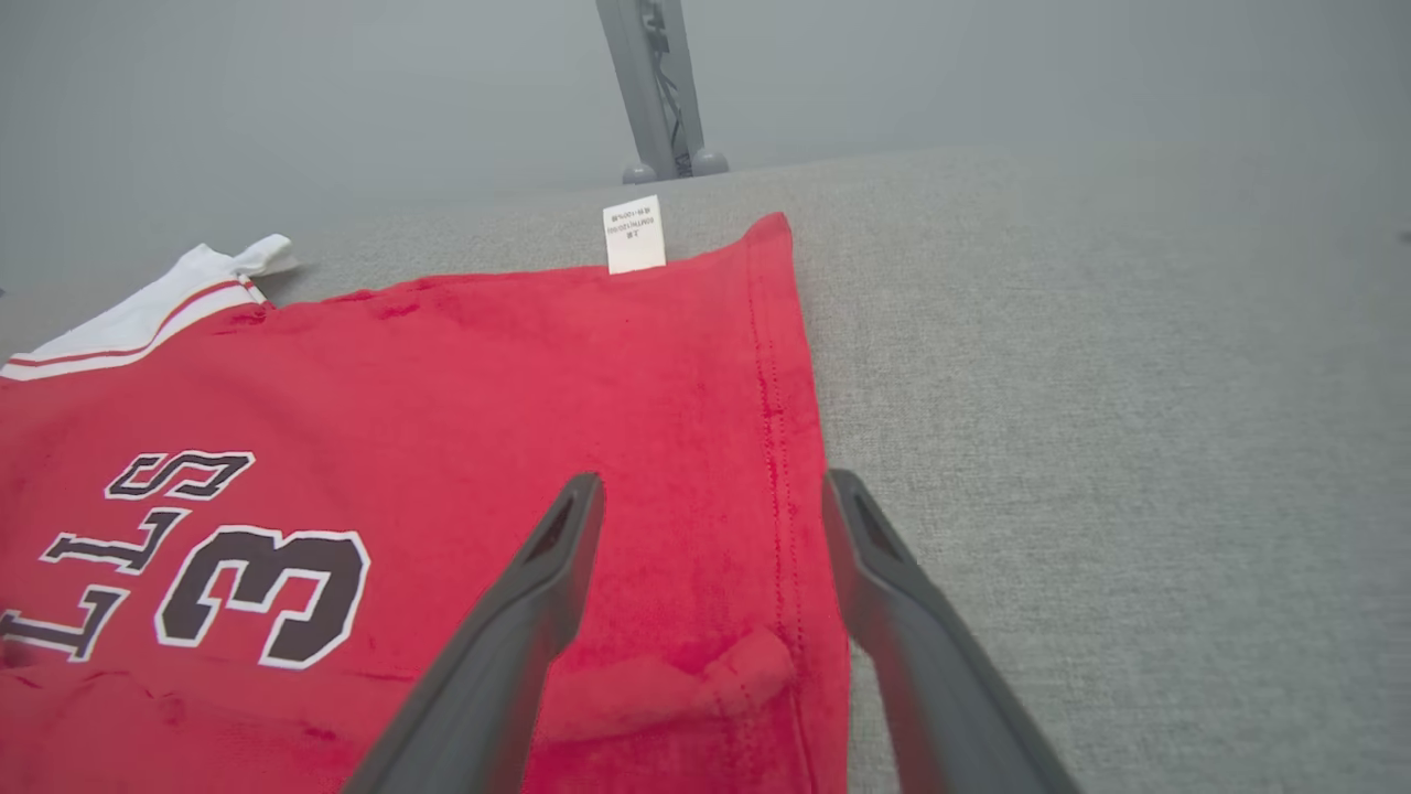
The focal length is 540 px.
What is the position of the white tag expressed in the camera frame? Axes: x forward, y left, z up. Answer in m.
0.231, 0.032, 0.094
